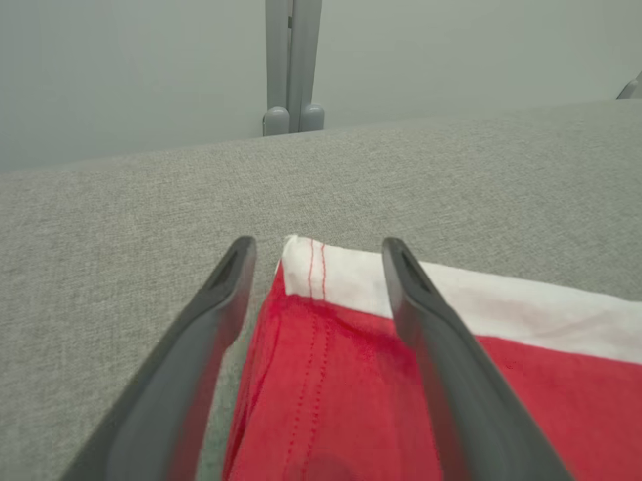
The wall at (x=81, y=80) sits 37 cm from the camera.
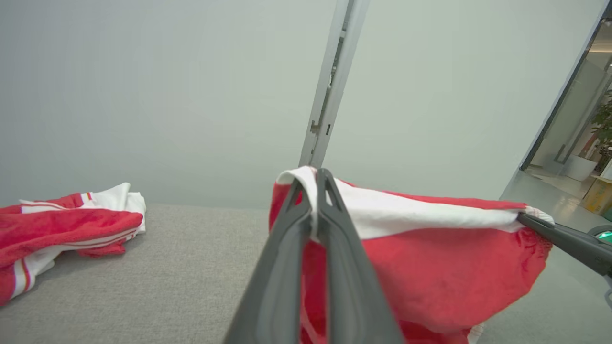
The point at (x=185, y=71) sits 55 cm from the camera.
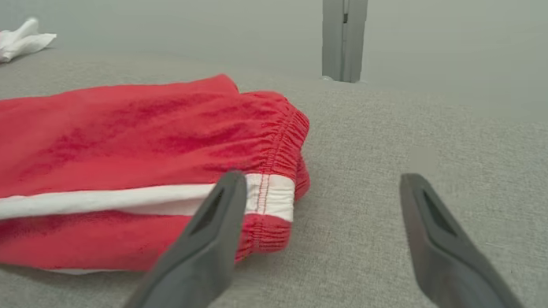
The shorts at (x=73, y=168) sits 24 cm from the camera.
